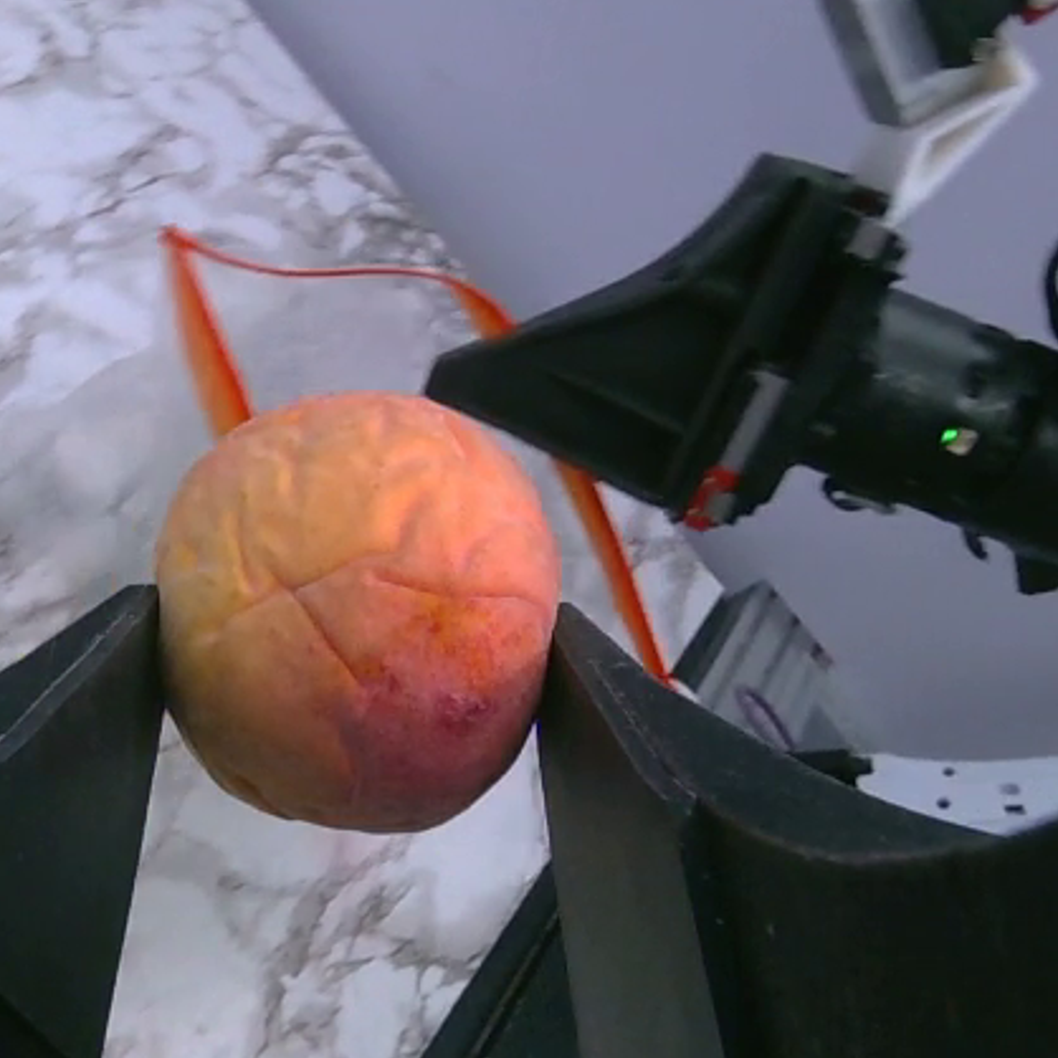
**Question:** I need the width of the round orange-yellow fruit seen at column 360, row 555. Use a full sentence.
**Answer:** The round orange-yellow fruit seen at column 360, row 555 is approximately 52 mm in width.

